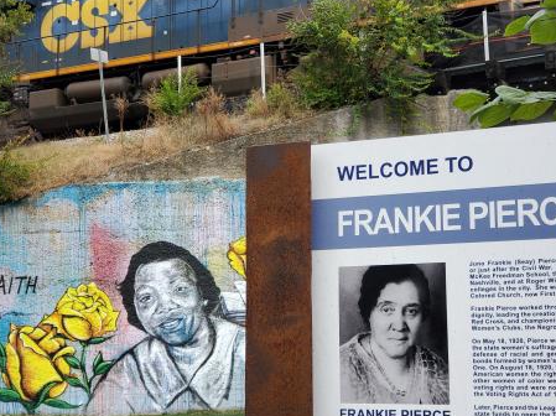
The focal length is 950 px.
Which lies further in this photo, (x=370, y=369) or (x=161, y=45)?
(x=161, y=45)

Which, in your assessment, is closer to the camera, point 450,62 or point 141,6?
point 450,62

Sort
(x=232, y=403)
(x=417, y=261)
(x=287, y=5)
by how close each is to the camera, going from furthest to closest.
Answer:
(x=287, y=5) → (x=232, y=403) → (x=417, y=261)

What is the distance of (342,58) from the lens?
15.4 metres

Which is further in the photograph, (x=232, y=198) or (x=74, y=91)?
(x=74, y=91)

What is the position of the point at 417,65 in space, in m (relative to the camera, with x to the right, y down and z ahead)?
(2.25, -2.30, 15.25)

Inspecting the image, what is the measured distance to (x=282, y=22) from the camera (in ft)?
62.5

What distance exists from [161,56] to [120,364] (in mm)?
9467

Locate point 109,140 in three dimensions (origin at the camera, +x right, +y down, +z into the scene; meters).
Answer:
(-3.03, -1.22, 17.24)

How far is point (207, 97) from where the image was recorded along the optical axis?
56.8 ft

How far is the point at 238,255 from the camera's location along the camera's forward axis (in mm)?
13349

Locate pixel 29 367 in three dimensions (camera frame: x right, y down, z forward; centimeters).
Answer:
(-364, 233, 1398)

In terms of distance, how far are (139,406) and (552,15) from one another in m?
11.0

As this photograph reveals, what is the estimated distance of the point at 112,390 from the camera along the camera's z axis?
44.1ft

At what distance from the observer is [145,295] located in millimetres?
13722

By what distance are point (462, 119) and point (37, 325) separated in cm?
704

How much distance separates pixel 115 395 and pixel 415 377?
1082cm

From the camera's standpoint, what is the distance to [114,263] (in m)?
14.0

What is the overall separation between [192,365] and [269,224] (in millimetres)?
10015

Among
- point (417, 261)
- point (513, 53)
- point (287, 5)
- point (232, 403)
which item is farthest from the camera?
point (287, 5)

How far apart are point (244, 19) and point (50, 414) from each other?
956cm

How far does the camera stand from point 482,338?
3.07 metres

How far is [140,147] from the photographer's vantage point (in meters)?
15.4
